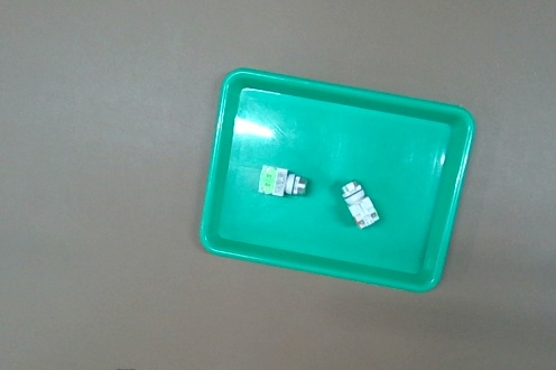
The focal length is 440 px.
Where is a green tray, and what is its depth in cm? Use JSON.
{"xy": [335, 135], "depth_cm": 59.9}
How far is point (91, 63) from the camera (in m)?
0.598
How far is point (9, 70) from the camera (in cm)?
60.4
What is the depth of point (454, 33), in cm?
57.3
